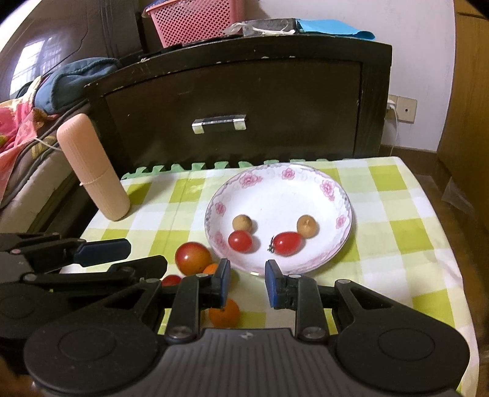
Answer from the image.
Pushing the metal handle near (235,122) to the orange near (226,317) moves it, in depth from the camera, closer
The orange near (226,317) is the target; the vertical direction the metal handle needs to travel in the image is down.
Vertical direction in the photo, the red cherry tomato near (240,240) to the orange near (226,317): down.
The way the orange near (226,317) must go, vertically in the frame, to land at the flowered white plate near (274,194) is up.
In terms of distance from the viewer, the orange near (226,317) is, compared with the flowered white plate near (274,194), closer.
